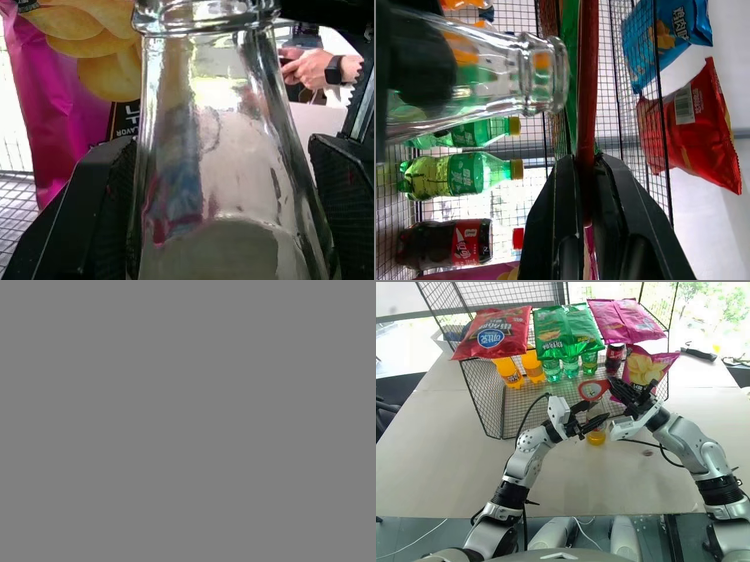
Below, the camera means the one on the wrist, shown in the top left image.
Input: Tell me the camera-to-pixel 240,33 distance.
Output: The camera is 79 mm from pixel 240,33.
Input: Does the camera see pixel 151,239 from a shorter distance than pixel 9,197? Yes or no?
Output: Yes.
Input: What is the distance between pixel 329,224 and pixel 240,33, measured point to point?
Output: About 46 mm.
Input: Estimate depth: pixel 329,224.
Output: I'd say 87 mm.
